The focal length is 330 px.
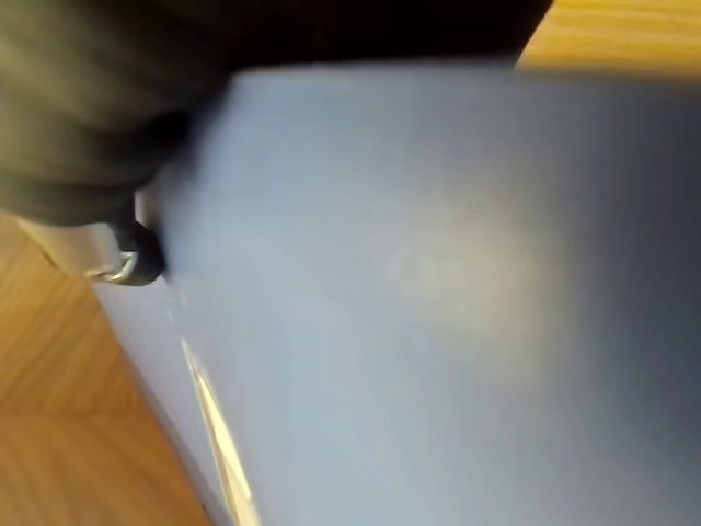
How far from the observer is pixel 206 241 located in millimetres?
92

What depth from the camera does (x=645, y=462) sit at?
0.098ft

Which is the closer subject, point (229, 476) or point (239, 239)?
point (239, 239)

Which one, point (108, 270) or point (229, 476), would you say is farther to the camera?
point (229, 476)

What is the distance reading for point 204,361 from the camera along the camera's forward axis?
0.125 metres

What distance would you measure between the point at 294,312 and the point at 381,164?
0.126 feet

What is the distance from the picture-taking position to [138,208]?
0.130m

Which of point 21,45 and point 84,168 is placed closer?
point 21,45

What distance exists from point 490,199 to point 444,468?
0.039 m

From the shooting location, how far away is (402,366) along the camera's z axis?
50 millimetres

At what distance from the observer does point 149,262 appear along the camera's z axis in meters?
0.121

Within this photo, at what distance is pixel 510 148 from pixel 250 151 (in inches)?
1.81

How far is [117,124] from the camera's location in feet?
0.197

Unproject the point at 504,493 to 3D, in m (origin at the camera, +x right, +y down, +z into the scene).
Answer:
(0.021, 0.028, 0.042)

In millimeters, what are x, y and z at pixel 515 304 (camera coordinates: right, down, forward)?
(18, 3, 34)

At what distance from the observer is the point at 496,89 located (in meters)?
0.030

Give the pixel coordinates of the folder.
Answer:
[438,308]

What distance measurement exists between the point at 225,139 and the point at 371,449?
0.071 metres
